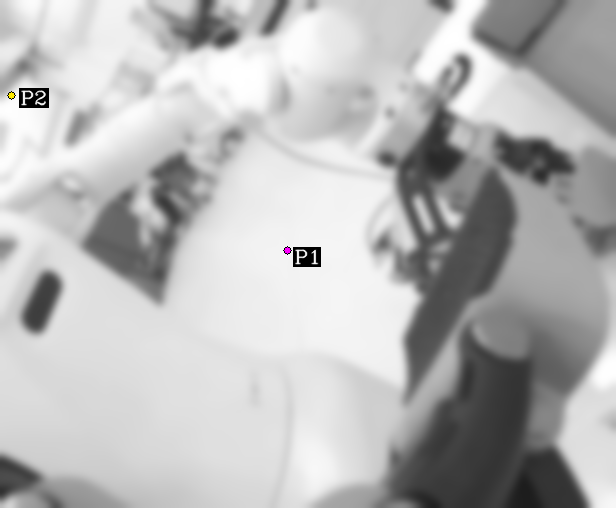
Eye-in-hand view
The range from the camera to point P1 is 3.31 metres.
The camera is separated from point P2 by 5.95 metres.
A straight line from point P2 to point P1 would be 4.97 metres long.
